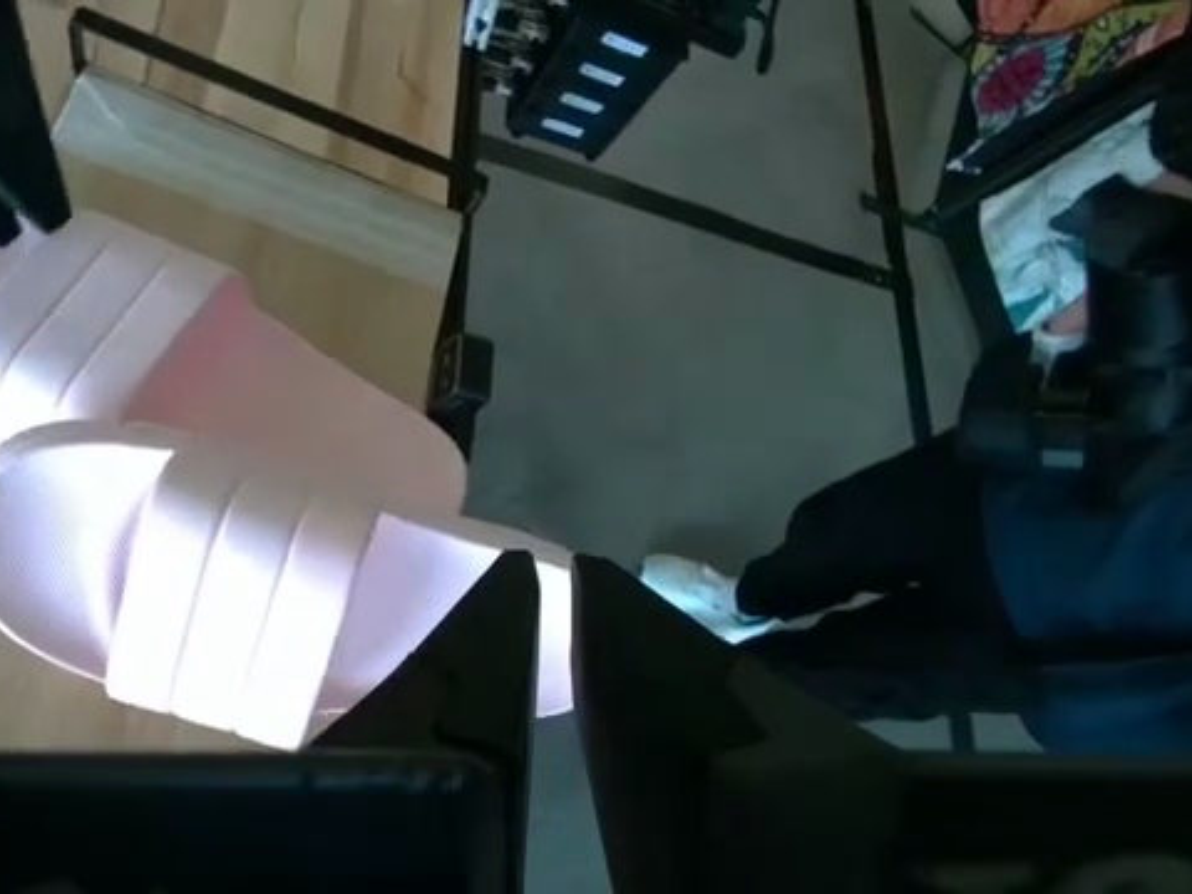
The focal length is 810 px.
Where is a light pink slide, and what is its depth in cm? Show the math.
Position in the image: (192, 572)
Opposite edges: (229, 727), (304, 472)
Apparent size = sqrt((304 - 229)^2 + (727 - 472)^2) = 266 px
Physical size ≈ 9.3 cm
Distance = focal length * physical size / apparent size = 810 * 9.3 / 266 = 28.3 cm
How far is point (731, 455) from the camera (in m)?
1.721
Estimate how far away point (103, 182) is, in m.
0.364
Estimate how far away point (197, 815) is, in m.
0.034
